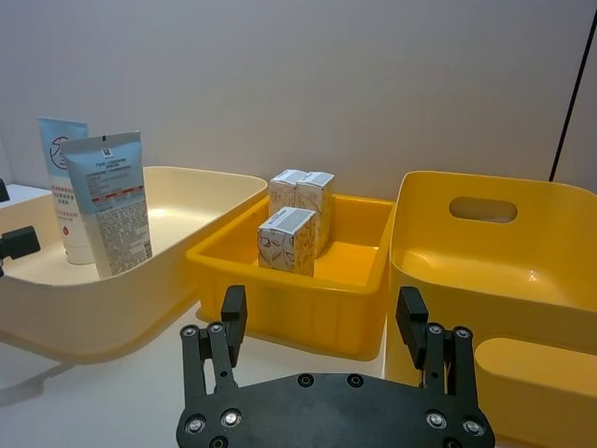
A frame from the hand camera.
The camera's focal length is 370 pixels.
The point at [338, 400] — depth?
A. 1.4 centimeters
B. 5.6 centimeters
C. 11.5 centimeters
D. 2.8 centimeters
C
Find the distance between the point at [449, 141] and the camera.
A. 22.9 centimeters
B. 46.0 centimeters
B
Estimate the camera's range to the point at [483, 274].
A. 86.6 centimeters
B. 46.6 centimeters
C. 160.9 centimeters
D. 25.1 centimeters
B
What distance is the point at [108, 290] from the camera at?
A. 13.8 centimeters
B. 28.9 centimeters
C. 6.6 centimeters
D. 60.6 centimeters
B
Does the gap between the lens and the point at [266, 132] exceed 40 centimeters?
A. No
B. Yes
B
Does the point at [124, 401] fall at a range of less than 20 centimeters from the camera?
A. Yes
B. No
B
